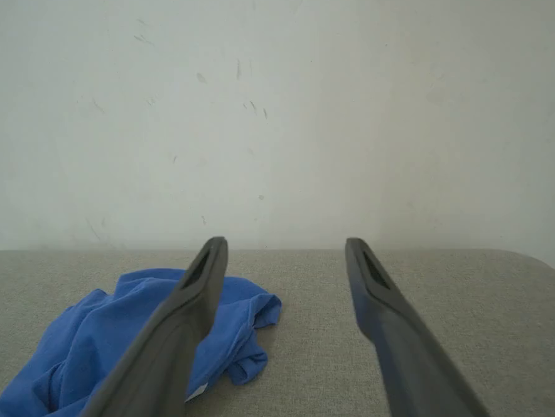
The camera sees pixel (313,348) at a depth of 29.9 centimeters.
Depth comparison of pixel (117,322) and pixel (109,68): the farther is pixel (109,68).
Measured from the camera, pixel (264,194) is 57.3 centimeters away.
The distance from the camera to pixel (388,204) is 54.2 centimeters.
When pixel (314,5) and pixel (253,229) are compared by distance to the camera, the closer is pixel (314,5).
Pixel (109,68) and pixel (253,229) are 36.9 centimeters apart.
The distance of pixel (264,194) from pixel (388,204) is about 22.2 centimeters.
